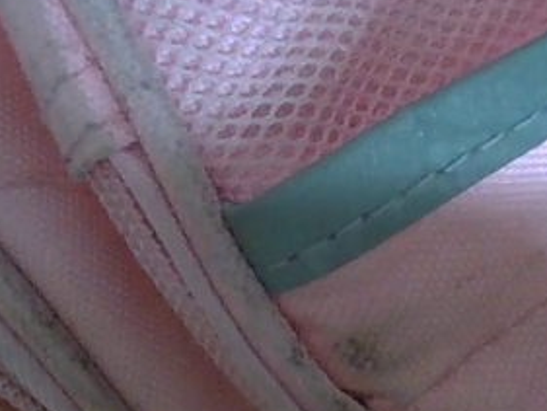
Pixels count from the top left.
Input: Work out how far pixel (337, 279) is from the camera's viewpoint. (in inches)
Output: 3.4 in
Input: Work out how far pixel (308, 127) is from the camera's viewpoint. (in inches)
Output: 3.4 in
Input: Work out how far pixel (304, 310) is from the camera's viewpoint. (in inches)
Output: 3.4 in
